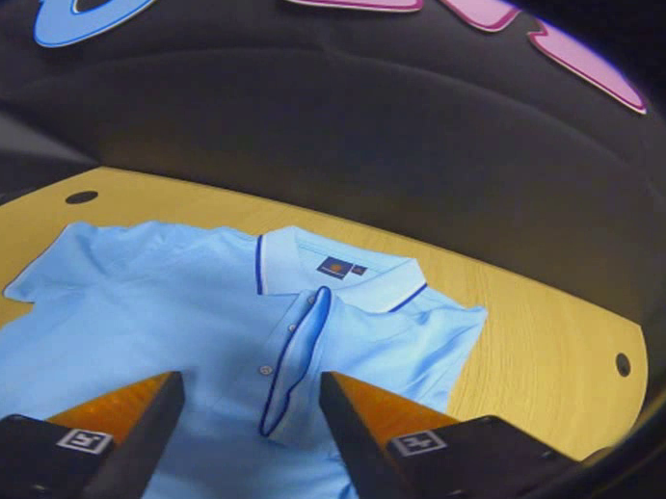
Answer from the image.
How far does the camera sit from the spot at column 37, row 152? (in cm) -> 33.5
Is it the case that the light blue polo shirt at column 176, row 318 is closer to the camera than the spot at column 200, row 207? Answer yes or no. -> yes
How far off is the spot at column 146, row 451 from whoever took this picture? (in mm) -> 62
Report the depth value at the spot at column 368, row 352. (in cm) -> 22.9
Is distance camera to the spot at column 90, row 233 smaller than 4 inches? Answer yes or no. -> no
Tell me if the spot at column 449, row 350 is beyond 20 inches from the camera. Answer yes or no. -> no
